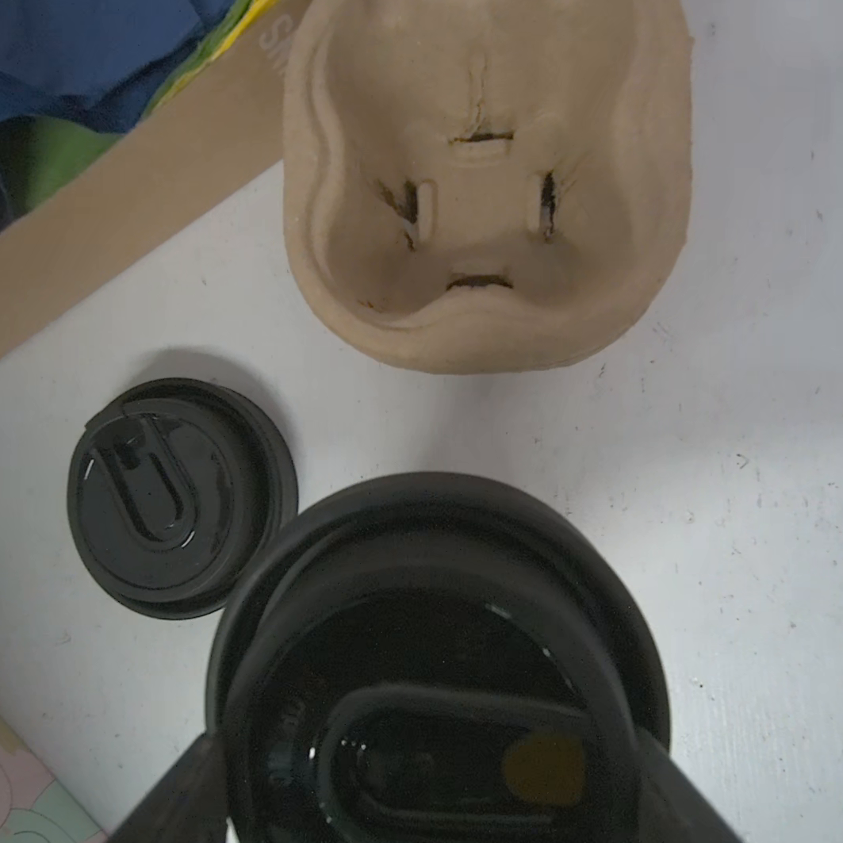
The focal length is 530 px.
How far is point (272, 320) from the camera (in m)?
0.219
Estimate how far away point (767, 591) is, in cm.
18.8
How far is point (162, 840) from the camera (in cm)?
6.8
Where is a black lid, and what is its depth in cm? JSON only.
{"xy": [182, 472], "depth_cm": 19.4}
